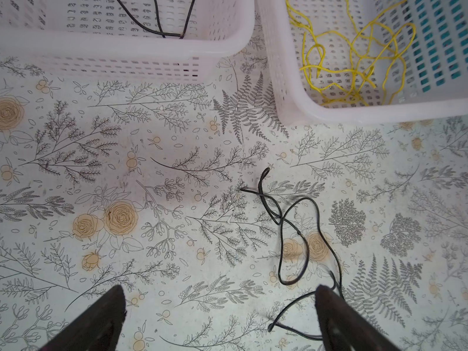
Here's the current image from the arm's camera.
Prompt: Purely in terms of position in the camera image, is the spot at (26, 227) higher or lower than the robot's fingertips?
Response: The spot at (26, 227) is higher in the camera image.

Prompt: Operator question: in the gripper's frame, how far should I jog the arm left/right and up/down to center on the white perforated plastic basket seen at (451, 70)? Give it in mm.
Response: It's 292 mm right and 97 mm up.

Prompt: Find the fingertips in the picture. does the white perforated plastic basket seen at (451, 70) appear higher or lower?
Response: In the picture, the white perforated plastic basket seen at (451, 70) appears higher than the fingertips.

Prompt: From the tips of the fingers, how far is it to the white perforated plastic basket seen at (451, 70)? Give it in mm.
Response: The gap is 377 mm.

